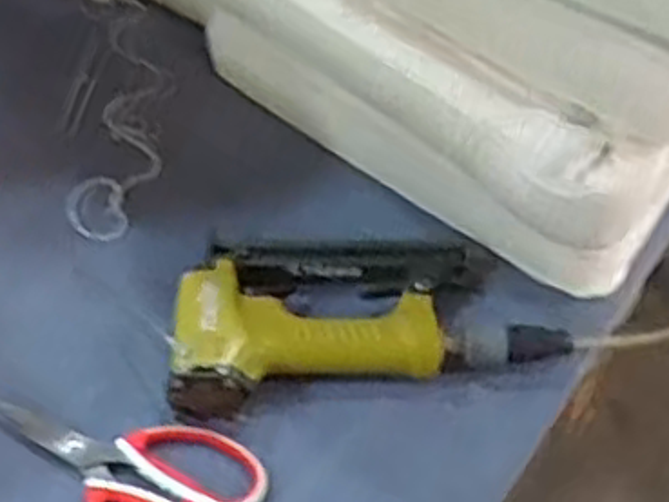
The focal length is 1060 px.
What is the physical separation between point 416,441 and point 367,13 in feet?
0.890

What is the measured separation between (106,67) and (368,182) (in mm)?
241

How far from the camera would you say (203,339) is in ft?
2.136

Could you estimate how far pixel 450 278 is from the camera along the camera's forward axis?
28.29 inches

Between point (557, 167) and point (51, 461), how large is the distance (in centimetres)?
34.6

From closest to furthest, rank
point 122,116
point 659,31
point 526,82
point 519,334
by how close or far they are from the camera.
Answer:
point 659,31 < point 526,82 < point 519,334 < point 122,116

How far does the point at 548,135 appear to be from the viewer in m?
0.603

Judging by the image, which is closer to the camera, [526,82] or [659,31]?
[659,31]

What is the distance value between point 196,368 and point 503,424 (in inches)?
7.66

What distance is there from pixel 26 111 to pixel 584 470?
928 millimetres

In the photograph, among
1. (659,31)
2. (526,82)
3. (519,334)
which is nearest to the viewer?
(659,31)

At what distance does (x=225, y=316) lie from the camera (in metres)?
0.664

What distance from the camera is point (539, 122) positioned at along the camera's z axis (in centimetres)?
60.8

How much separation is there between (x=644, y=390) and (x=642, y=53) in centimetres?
101.4

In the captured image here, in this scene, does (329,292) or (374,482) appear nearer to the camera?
(374,482)

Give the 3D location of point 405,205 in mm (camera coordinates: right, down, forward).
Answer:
(51, -33, 773)

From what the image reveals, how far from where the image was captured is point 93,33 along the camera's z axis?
0.873 m

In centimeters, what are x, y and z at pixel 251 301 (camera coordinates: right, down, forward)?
(-5.4, 3.3, 68.0)

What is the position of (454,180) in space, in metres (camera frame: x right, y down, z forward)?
(0.078, -0.046, 0.694)

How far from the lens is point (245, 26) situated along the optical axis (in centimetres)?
77.6

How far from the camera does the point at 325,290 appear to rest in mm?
712

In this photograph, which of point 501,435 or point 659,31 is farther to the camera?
point 501,435

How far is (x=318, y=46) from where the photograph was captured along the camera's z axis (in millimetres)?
701
